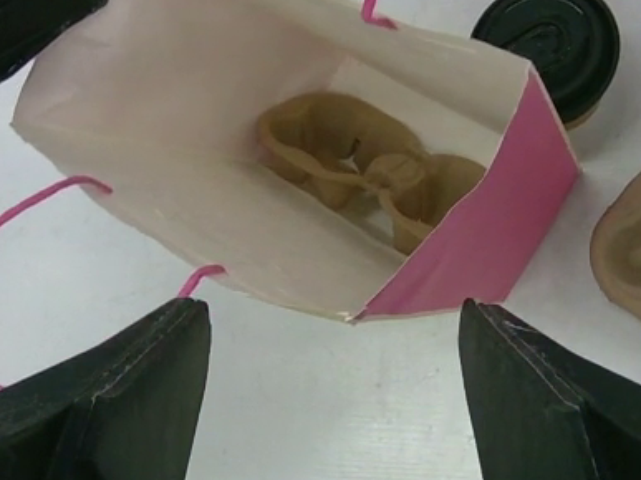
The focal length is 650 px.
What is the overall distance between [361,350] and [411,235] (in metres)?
0.129

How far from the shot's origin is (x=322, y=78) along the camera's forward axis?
50.8 cm

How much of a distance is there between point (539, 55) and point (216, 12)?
18.6 cm

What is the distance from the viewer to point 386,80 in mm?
516

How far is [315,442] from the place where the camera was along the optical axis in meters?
0.526

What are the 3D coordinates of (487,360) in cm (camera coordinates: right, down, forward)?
(3.2, 2.3, 12.7)

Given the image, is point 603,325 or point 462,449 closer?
point 603,325

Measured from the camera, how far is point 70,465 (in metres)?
0.079

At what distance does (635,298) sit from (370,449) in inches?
9.11

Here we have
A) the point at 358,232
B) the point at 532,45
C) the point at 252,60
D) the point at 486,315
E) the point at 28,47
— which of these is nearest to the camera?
the point at 486,315

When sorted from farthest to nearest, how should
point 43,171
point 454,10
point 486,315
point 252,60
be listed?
point 43,171, point 454,10, point 252,60, point 486,315

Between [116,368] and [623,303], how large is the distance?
0.351 meters

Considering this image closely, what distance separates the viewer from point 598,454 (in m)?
0.075

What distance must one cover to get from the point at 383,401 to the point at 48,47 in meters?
0.339

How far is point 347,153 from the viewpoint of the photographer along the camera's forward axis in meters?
0.513

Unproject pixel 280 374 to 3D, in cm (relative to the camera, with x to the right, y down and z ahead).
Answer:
(-3.2, 11.0, 54.3)

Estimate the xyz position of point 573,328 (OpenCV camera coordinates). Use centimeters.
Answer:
(17.5, 6.1, 44.8)

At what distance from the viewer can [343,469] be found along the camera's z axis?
20.26 inches

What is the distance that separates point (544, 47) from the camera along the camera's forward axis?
37.0cm

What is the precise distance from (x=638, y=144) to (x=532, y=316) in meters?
0.139

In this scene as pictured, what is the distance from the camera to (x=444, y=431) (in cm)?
48.3

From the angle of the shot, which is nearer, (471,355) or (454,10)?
(471,355)

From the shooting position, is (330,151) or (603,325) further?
(330,151)
